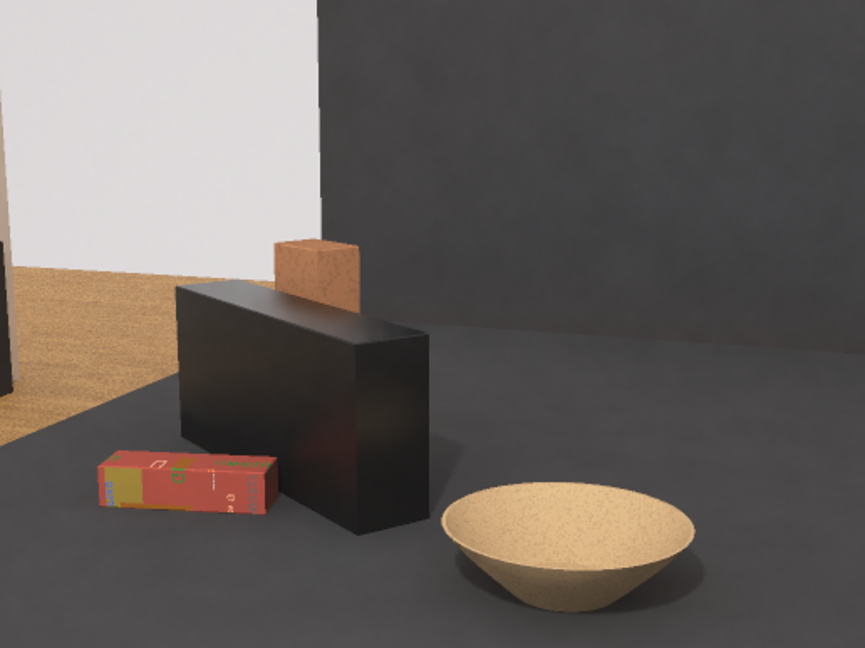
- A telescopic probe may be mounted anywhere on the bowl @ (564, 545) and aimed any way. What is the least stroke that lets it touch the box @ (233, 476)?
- 4.8 inches.
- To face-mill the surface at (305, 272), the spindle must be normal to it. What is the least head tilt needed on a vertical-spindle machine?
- 90 deg.
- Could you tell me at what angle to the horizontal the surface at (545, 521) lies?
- 45 deg.
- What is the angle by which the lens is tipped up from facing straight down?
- 79 deg.
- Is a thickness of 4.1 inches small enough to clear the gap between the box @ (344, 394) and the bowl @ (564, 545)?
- No.
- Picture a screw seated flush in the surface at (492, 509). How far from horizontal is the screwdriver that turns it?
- 42 deg.
